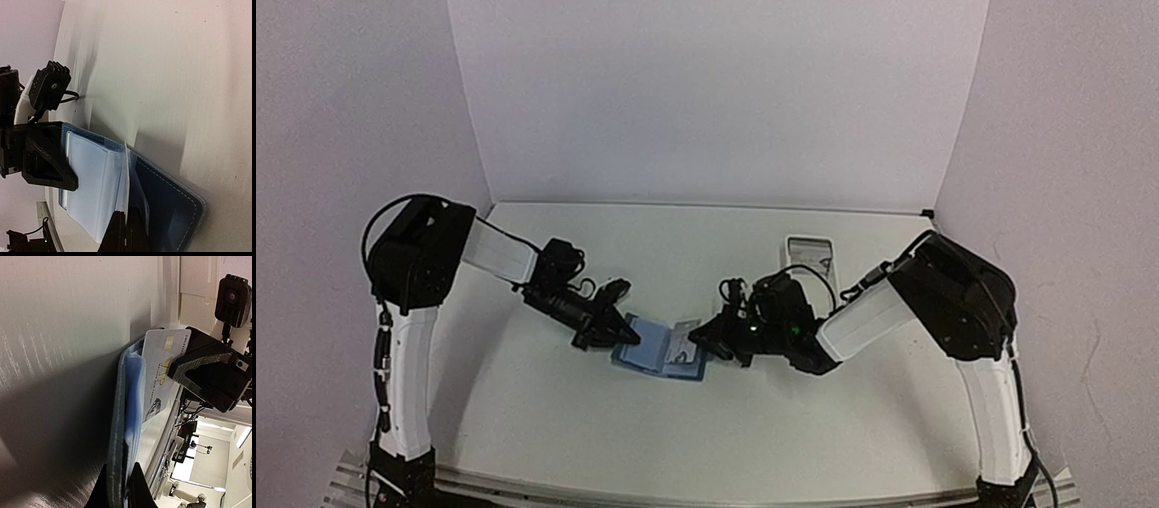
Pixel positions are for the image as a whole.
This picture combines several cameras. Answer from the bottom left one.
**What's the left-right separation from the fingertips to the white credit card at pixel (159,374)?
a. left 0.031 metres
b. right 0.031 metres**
b

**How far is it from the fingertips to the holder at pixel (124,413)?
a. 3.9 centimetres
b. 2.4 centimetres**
a

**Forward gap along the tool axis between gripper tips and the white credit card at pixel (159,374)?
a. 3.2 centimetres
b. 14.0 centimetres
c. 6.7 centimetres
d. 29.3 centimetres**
c

